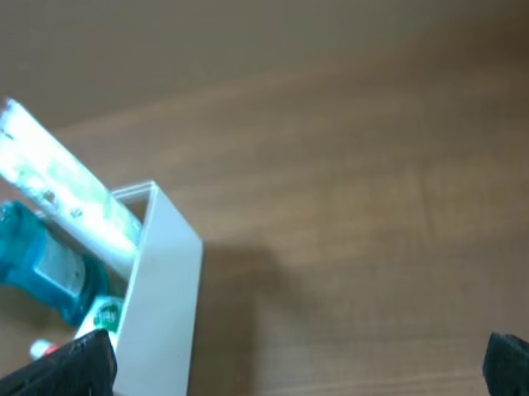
Q: does the tool need to go right to center on the teal bottle
A: no
Q: distance camera the teal bottle
A: 0.322 meters
